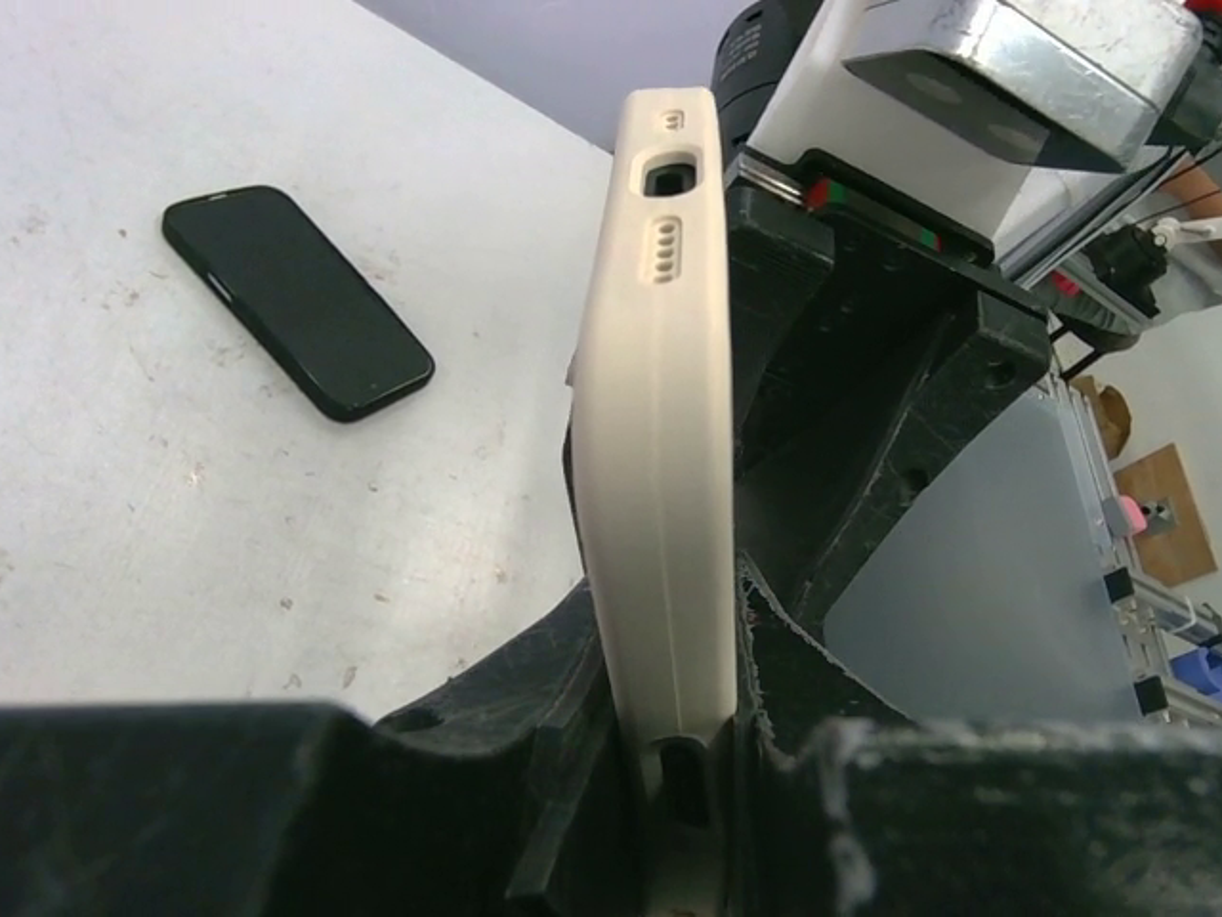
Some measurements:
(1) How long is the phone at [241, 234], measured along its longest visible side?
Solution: 15.4 centimetres
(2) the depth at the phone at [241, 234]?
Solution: 45.4 centimetres
